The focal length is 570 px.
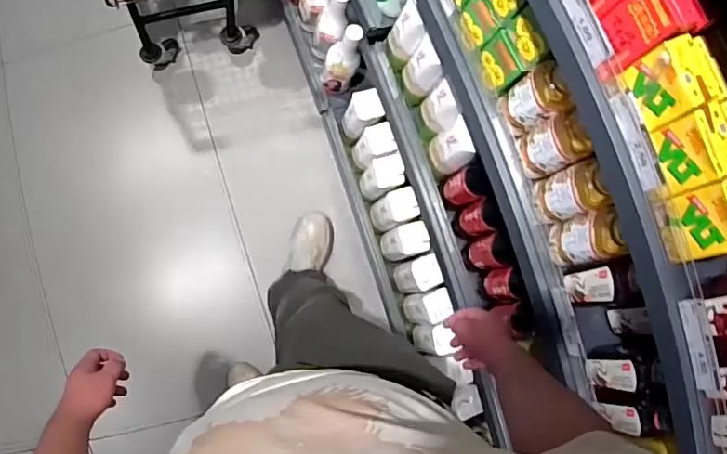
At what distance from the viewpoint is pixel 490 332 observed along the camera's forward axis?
755 millimetres

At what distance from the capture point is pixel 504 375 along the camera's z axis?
0.70m

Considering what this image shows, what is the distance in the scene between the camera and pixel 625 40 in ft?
1.63

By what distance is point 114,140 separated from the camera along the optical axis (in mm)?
1501

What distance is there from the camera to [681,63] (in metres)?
0.45

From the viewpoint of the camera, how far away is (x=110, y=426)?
1.46 meters

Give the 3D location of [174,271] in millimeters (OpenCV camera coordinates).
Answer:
(-504, 129, 1489)

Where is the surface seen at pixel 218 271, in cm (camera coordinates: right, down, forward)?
(-38.7, 12.5, 151.3)

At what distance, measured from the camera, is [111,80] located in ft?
5.13

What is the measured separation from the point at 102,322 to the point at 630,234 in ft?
4.44

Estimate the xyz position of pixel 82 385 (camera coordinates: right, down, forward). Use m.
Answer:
(-0.335, 0.208, 0.628)

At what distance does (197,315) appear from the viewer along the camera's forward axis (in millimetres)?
1487

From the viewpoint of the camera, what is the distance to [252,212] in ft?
5.07
